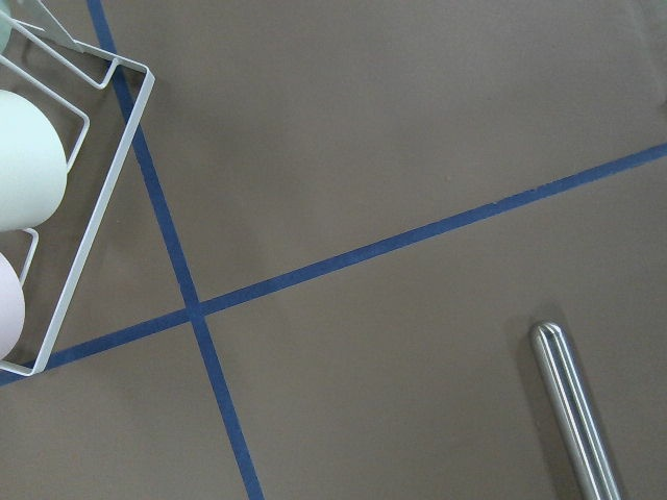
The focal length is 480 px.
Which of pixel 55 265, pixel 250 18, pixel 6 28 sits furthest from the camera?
pixel 250 18

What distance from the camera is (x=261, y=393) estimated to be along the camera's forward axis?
1.121 feet

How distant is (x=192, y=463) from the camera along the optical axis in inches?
13.17

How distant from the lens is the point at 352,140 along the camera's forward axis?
0.36 m

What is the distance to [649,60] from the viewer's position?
38.1 centimetres

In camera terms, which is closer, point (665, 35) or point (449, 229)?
point (449, 229)

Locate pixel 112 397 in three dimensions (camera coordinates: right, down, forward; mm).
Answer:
(-153, 100, 334)

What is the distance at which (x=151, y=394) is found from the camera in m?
0.34

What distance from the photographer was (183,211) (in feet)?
1.14

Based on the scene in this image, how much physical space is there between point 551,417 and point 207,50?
36.9 centimetres

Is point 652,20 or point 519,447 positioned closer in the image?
point 519,447

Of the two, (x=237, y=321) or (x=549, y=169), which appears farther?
(x=549, y=169)

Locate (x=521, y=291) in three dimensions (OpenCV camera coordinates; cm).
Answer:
(13.9, 2.8, 36.0)

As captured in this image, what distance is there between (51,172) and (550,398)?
351 mm

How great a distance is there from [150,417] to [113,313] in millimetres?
77

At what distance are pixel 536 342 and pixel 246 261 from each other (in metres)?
0.22

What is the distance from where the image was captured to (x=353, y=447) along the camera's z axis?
34.3 cm

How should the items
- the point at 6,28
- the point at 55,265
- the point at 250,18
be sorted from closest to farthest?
1. the point at 6,28
2. the point at 55,265
3. the point at 250,18

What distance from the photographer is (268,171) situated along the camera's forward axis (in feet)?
1.16

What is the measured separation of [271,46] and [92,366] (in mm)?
263

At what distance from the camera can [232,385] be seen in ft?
1.12

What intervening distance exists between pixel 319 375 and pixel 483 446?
12.9 centimetres

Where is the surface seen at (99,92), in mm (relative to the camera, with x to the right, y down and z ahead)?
(-169, -116, 348)
